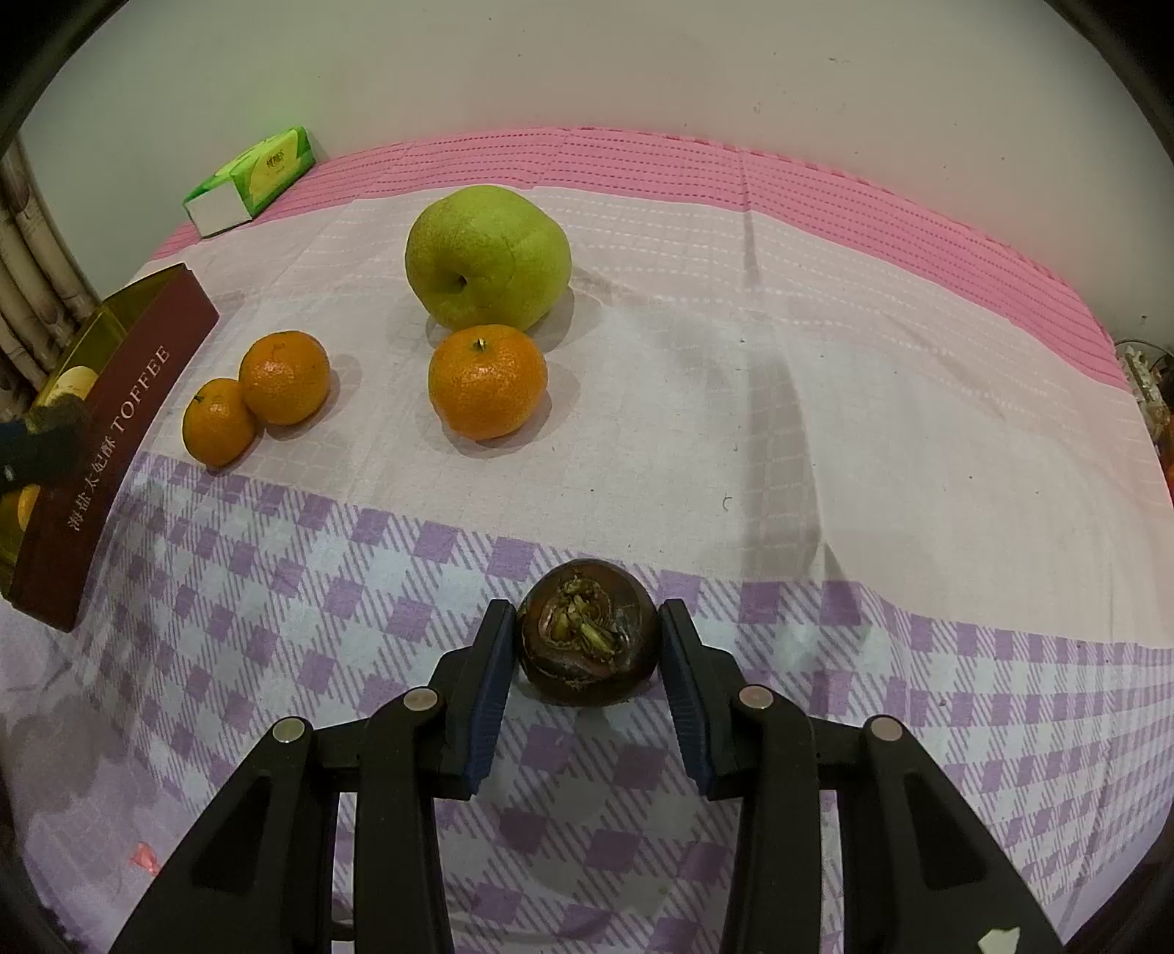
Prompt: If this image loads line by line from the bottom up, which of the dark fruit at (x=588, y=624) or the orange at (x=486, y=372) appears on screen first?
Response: the dark fruit

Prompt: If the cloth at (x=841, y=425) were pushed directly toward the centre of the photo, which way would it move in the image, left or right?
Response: left

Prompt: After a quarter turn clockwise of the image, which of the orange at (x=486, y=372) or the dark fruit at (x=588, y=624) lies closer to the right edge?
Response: the orange

